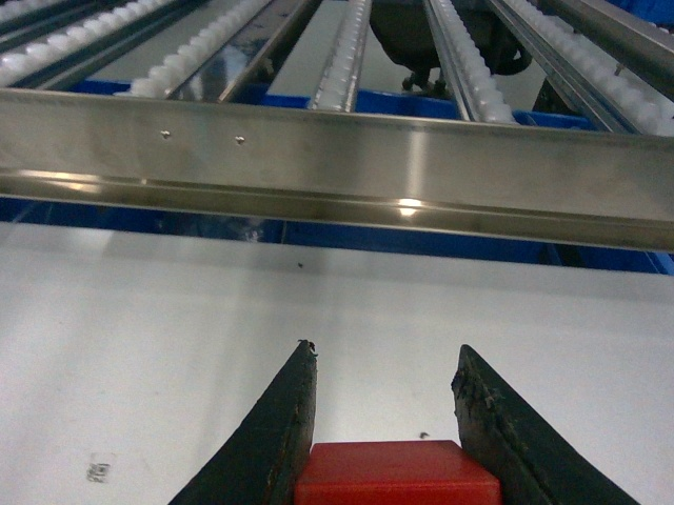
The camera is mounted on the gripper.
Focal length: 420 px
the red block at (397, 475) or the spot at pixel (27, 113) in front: the red block at (397, 475)
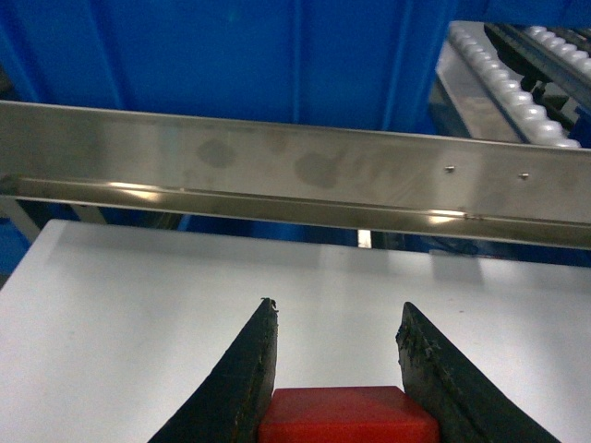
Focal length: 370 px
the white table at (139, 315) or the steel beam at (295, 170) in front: the steel beam
